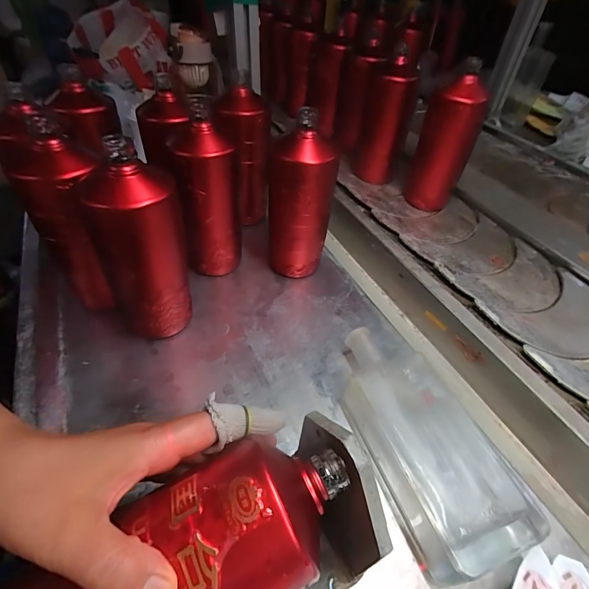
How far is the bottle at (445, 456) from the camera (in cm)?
33.7
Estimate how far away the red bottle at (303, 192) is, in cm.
45.4
